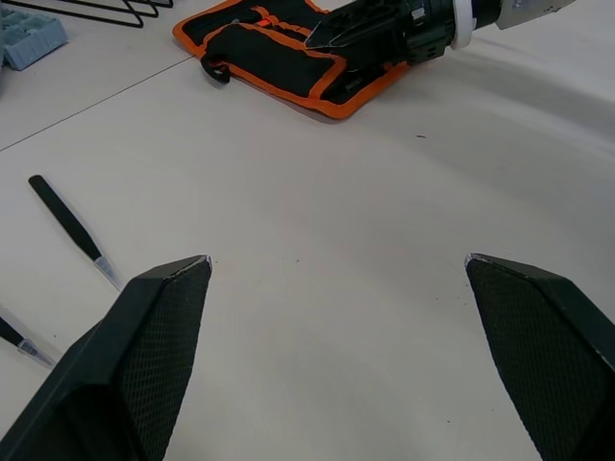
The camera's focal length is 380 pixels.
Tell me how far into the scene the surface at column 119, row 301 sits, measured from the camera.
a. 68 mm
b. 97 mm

a

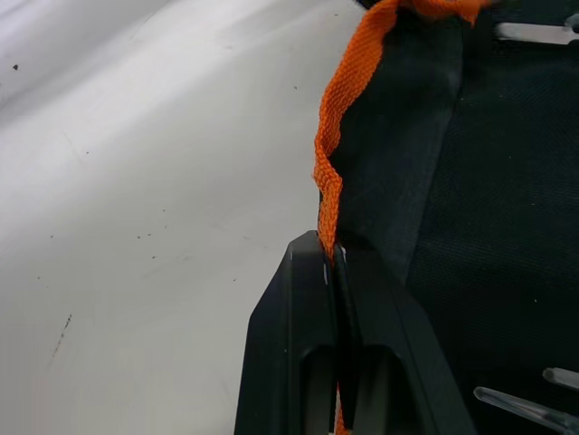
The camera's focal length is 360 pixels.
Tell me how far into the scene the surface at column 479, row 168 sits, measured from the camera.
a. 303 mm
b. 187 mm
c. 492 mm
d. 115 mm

d

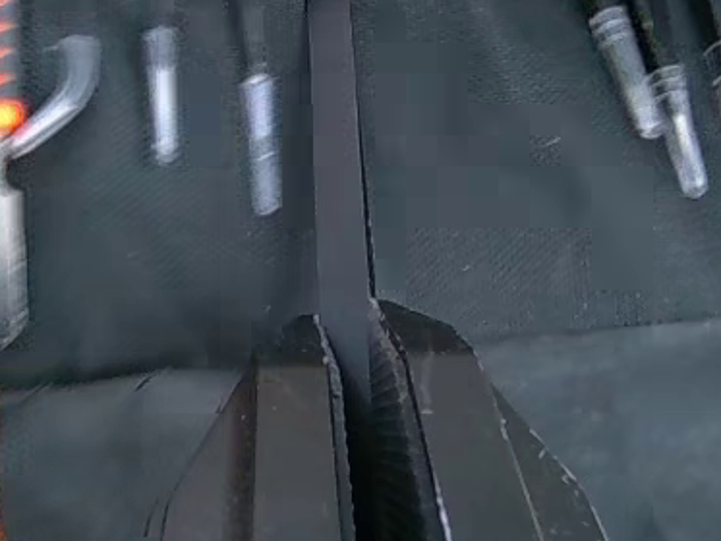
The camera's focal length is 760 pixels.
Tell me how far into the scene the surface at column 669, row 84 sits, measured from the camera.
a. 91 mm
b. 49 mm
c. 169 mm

c

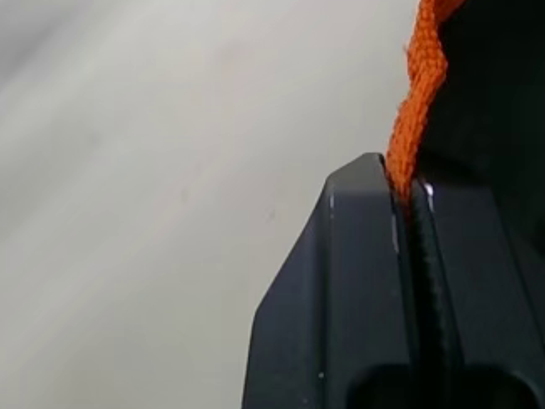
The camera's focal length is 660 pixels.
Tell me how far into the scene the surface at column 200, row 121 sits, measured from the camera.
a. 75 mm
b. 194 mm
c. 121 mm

b

